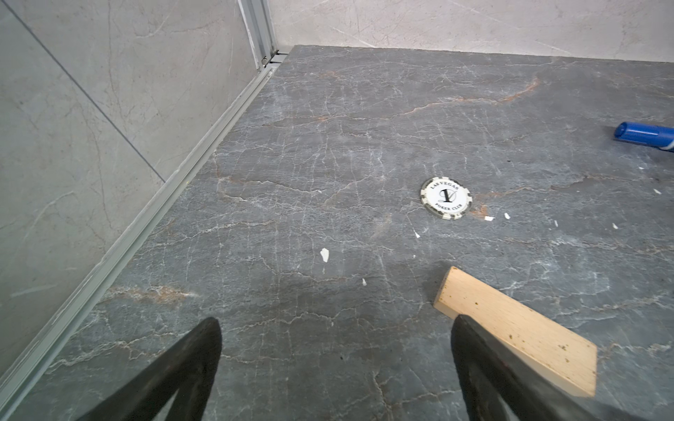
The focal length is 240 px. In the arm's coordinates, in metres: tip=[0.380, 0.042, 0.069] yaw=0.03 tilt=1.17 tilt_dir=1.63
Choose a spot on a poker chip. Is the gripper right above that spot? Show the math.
Poker chip: at (445, 196)
Going straight down, the gripper lands at: (340, 361)
Error right in the picture ≈ 0.090 m
Error up in the picture ≈ 0.105 m
Picture right, in the arm's axes = (cos(yaw), sin(yaw)) = (cos(0.03), sin(0.03)) = (1.000, 0.030)
Picture up, in the arm's axes = (-sin(yaw), cos(yaw)) = (-0.030, 1.000)
Move = error right * picture right + error up * picture up = 0.090 * (1.000, 0.030) + 0.105 * (-0.030, 1.000) = (0.087, 0.108) m
New position = tip + move = (0.380, 0.042) + (0.087, 0.108) = (0.467, 0.150) m
Distance to move = sqrt(0.087^2 + 0.108^2) = 0.139 m
Lined up (within 0.02 m)? 0.139 >= 0.02, so no
